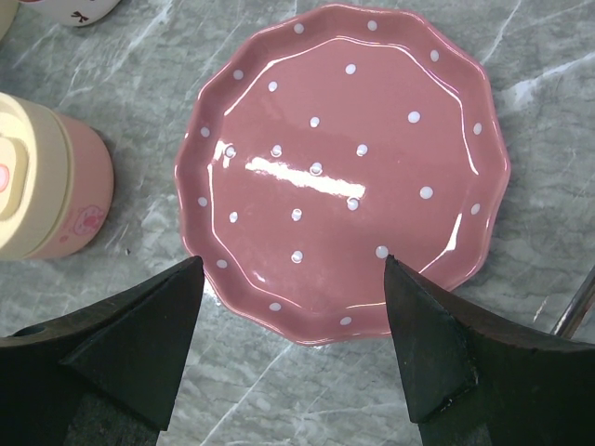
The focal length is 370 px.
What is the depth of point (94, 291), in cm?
28.7
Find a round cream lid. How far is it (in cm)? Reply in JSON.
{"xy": [33, 150], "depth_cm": 22.8}
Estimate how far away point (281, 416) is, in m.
0.228
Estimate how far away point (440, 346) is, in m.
0.085
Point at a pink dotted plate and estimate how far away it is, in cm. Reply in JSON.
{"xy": [344, 146], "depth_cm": 21.9}
